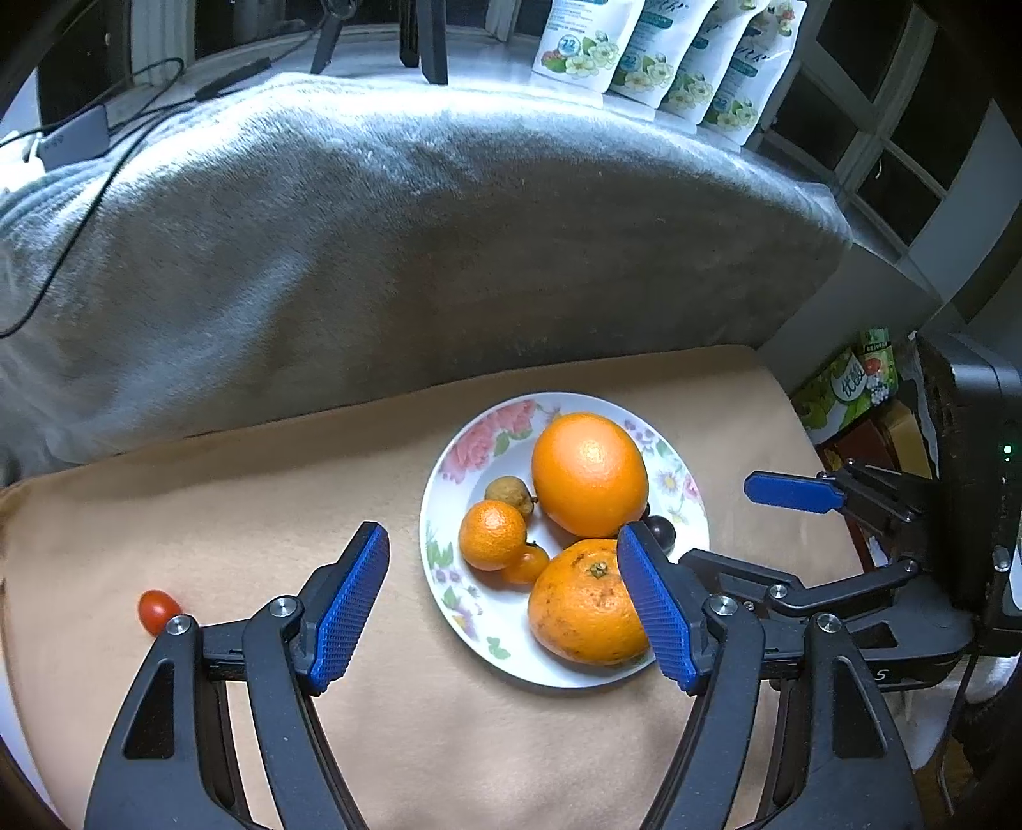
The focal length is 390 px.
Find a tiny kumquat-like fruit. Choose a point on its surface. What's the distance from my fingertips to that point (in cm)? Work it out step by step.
Where the fingertips would meet: pixel (502, 521), depth ≈ 13.1 cm
Tiny kumquat-like fruit: pixel (527, 565), depth ≈ 19.8 cm
Forward = object depth - fingertip depth = 19.8 - 13.1 = 6.7 cm
Right of the fingertips ≈ 1.3 cm
Down from the fingertips ≈ 4.3 cm
Distance = sqrt(forward^2 + right^2 + down^2) = sqrt(6.7^2 + 1.3^2 + 4.3^2) = 8.1 cm
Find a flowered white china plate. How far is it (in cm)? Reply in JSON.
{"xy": [448, 562], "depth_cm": 19.1}
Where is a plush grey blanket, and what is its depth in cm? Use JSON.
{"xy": [416, 256], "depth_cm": 15.9}
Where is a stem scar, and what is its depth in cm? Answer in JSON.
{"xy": [600, 569], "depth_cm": 17.4}
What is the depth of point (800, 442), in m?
0.31
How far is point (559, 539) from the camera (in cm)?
22.2
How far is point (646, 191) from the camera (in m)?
0.17
